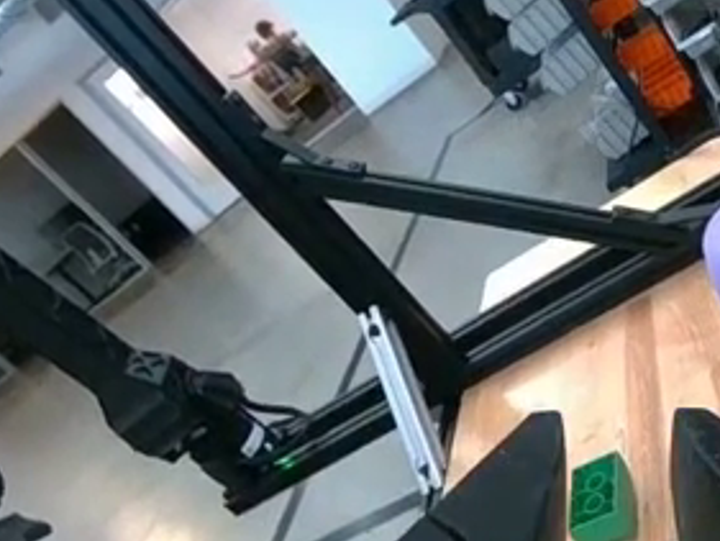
What depth does the camera see point (475, 142) at? I need it in feet. Roughly is fine. Answer in JSON.
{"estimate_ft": 15}
Tell me the distance from the camera to point (385, 480). I need it in feet. Roughly is fine. Answer in JSON.
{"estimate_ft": 8}
Tell me how far into the scene point (121, 267) sits, measured from the camera. I need it in feet. Roughly is fine. Answer in JSON.
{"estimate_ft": 19}
